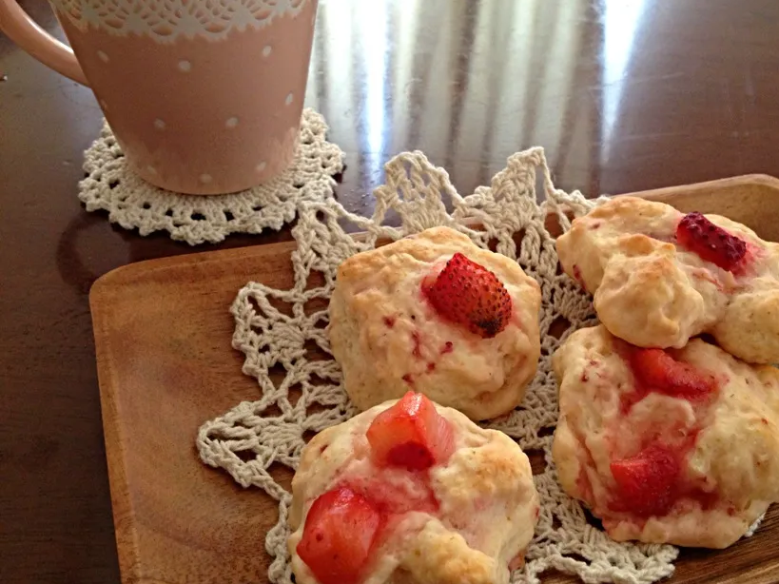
The real-world distance between the sliced strawberry on scone @ <339, 540> and the white crochet doily @ <319, 376> is approximately 0.074 meters.
Of the sliced strawberry on scone @ <339, 540> and the white crochet doily @ <319, 376>, the more remote from the camera is the white crochet doily.
The distance between the camera and the scone @ <676, 438> comes out to 0.332 meters.
Measured in 3D, the distance from the scone @ <676, 438> to the spot at <484, 344> is 0.062 meters.
The range from the camera to the spot at <484, 344> is 0.353 meters.
Measured from the camera, the spot at <323, 554> is 0.299 meters away.
The distance of the spot at <374, 296> from the spot at <243, 557> is about 0.086 meters.
